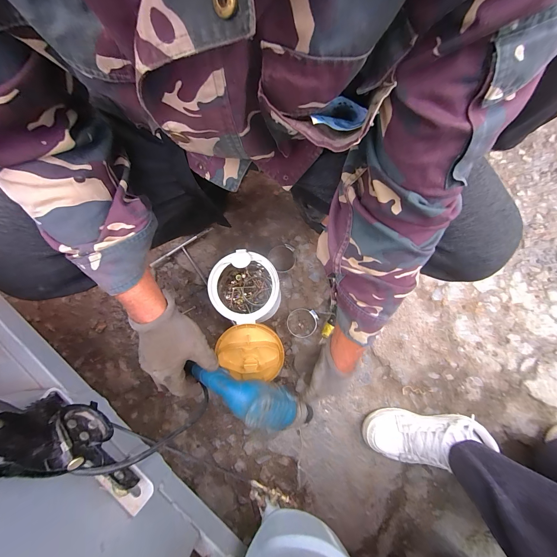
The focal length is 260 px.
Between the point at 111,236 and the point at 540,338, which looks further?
the point at 540,338

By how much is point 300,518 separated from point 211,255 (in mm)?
544

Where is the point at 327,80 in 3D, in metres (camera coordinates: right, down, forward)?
(0.035, -0.139, 0.184)

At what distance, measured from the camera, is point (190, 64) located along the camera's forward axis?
0.167 metres

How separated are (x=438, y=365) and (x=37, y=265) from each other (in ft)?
2.410

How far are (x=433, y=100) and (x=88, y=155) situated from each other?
1.092ft

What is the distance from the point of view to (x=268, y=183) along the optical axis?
71.2cm

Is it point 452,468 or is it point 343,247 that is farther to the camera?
point 452,468

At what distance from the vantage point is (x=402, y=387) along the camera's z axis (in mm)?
578

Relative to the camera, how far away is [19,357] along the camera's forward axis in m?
0.374

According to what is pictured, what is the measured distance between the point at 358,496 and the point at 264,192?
0.726 metres

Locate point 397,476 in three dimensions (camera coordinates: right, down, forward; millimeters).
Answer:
(248, 413, 537)

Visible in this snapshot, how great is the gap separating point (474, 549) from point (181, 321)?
71.6 centimetres

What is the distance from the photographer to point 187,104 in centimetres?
19.5

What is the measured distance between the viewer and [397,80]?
0.187 meters

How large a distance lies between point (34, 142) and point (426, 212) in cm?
37.9

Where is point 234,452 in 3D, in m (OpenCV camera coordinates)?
(-0.095, 0.379, 0.573)

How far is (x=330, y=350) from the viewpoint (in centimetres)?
42.2

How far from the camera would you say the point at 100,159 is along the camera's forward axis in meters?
0.301

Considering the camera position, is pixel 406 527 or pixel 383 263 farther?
pixel 406 527

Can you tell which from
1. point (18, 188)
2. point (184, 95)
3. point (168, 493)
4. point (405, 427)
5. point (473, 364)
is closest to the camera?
point (184, 95)

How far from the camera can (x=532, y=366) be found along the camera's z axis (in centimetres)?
56.7

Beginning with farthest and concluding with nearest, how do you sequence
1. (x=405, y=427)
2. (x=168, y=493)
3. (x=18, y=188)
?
1. (x=405, y=427)
2. (x=168, y=493)
3. (x=18, y=188)
